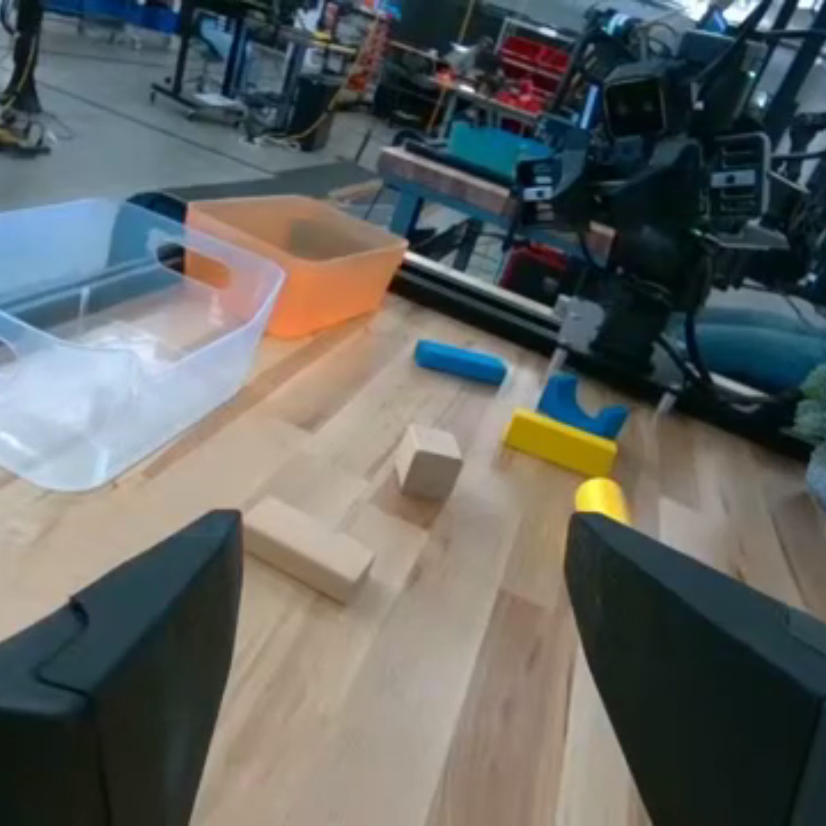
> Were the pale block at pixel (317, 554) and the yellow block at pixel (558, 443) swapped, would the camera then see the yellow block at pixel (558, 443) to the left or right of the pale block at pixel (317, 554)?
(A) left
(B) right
A
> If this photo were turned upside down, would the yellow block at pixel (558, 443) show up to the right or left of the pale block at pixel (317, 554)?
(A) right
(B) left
B
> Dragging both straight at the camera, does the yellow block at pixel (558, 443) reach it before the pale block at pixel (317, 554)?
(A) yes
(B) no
B
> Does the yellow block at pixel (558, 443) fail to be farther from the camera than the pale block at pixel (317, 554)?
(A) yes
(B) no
B
